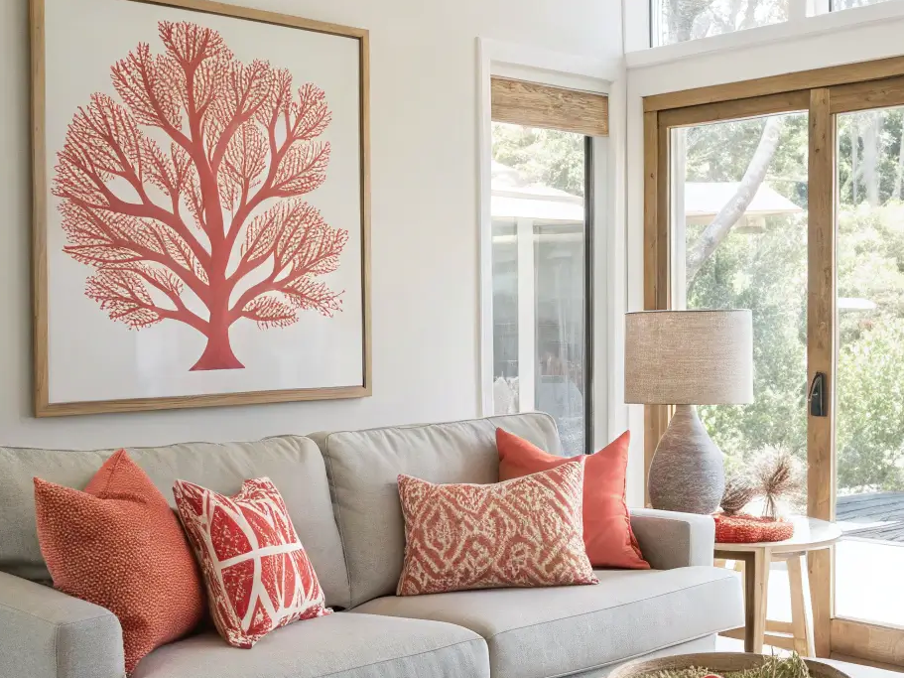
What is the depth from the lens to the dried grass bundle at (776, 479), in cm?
435.2
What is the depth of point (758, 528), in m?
4.031
